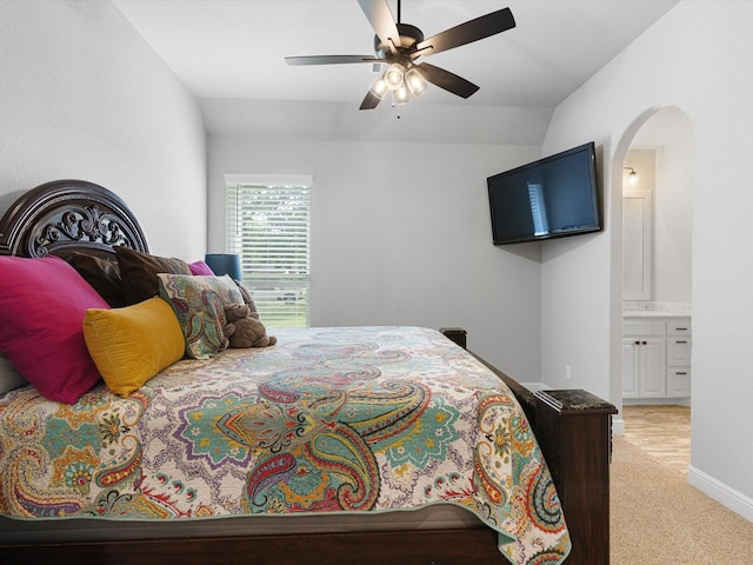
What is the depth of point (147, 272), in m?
1.971
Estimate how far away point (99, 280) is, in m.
1.960
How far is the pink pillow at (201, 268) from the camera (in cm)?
277.1
